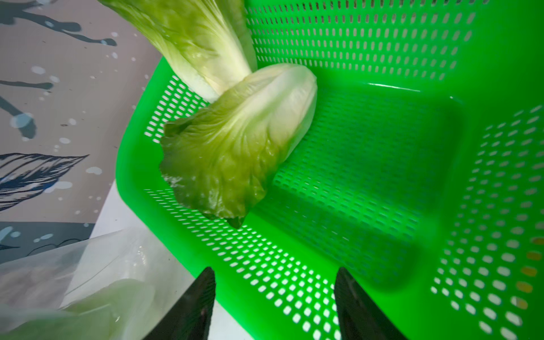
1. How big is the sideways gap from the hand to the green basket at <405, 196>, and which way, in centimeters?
Maybe 12.5 centimeters right.
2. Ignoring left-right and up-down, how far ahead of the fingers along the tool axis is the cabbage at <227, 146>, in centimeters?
9.9 centimeters ahead.
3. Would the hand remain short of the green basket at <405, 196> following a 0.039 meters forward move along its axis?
Yes
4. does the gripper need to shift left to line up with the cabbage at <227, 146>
Yes
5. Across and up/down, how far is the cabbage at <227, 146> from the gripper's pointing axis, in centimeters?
Move the gripper 4.2 centimeters left and 2.7 centimeters up.
